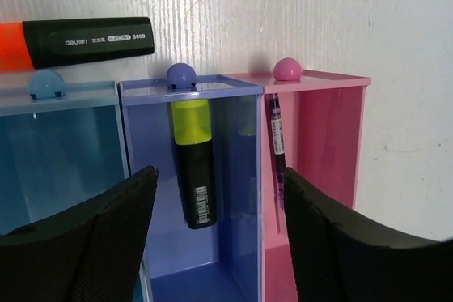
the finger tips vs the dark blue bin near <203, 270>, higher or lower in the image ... higher
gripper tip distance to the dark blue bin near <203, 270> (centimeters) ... 16
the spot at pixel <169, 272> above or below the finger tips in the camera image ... below
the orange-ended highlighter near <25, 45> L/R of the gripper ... left
